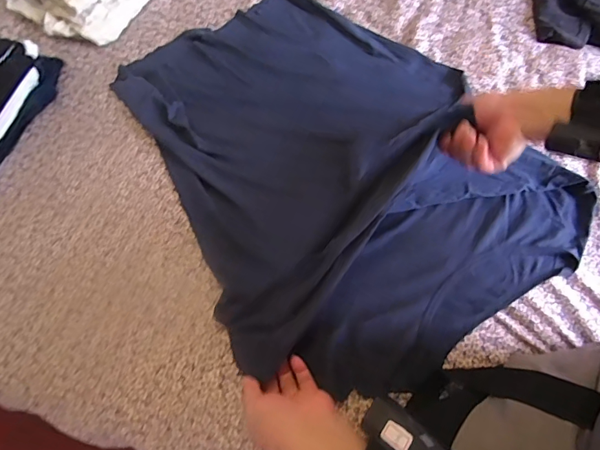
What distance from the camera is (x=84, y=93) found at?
27.97 inches

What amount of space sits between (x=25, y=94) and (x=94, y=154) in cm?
15.2

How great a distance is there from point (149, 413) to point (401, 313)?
1.021ft

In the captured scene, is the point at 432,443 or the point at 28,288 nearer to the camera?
the point at 432,443

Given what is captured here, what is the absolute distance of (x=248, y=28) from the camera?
0.698 meters

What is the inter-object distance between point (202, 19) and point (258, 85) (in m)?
0.188

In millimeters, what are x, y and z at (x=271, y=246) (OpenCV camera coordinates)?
(-31, 24, 543)

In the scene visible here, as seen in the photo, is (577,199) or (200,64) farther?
(200,64)

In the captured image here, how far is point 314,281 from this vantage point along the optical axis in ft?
1.544

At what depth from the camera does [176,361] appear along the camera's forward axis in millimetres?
541

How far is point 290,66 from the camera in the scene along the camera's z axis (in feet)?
2.142

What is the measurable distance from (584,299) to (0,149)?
825 millimetres

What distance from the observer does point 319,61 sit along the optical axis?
65.2 centimetres

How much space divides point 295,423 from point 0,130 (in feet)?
1.914

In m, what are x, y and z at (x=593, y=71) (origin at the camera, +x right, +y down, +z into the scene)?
(0.460, -0.240, 0.595)

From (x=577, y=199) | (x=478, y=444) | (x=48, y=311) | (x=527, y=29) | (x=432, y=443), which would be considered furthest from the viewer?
(x=527, y=29)

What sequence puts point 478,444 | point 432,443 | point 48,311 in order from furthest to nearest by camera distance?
point 48,311, point 478,444, point 432,443

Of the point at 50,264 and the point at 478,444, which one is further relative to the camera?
the point at 50,264

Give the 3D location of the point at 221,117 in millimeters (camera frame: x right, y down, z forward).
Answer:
(-112, -161, 647)

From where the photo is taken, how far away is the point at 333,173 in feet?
1.888

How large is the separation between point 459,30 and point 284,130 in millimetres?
343

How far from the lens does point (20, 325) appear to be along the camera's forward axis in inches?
22.85

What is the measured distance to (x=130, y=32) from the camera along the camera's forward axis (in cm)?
75.0
